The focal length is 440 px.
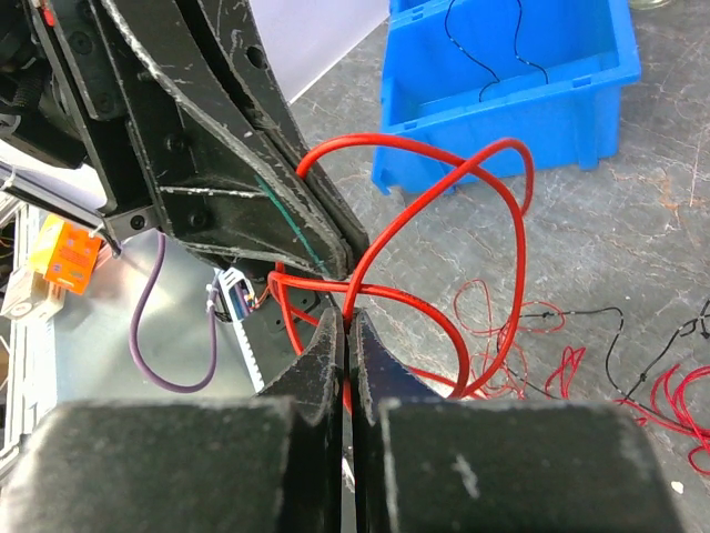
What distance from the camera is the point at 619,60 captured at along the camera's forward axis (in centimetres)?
30.7

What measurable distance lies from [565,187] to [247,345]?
38.1 cm

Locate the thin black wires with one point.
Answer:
(616, 339)

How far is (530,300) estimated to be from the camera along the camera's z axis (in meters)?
0.382

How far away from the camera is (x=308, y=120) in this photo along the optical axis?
632 millimetres

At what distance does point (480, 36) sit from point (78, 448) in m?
0.497

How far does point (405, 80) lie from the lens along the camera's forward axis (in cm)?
49.6

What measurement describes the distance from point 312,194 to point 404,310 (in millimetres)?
314

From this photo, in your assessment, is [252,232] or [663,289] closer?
[252,232]

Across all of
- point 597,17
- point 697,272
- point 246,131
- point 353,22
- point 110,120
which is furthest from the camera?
point 353,22

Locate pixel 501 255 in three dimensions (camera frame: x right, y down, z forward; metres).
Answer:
(0.141, -0.011, 0.411)

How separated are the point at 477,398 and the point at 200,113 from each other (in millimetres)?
322

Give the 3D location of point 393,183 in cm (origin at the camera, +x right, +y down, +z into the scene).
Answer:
(4.4, -9.0, 47.1)

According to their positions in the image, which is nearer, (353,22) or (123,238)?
(123,238)

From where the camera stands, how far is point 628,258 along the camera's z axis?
14.06 inches

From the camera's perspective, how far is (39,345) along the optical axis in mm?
738

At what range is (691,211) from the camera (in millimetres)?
347

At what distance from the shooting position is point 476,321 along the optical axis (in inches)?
15.69
